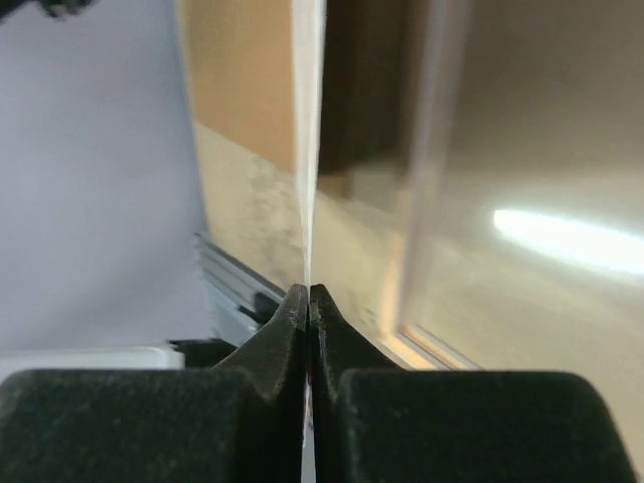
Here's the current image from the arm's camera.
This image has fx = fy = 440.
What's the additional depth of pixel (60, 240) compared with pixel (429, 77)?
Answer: Roughly 30.7 cm farther from the camera.
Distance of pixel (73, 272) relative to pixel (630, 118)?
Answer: It's about 63.8 cm.
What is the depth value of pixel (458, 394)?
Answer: About 3.3 cm.
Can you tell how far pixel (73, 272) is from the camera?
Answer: I'd estimate 60.0 cm.
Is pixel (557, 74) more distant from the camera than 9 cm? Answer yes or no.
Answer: yes
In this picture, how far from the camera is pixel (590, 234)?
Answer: It's 22.2 cm away.
